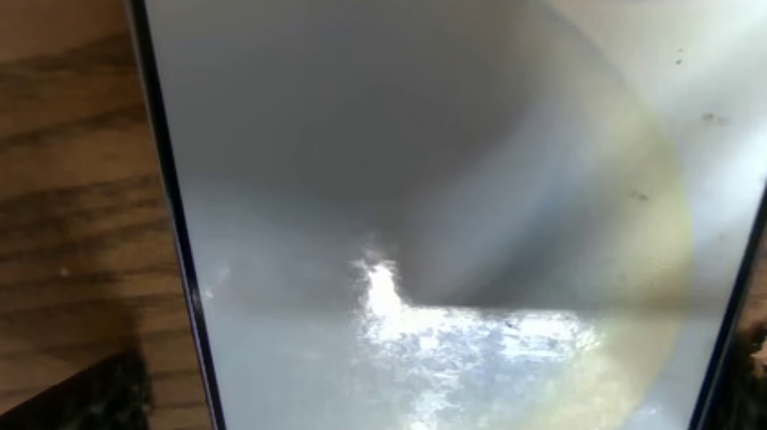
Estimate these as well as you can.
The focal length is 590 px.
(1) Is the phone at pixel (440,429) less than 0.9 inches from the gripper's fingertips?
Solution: Yep.
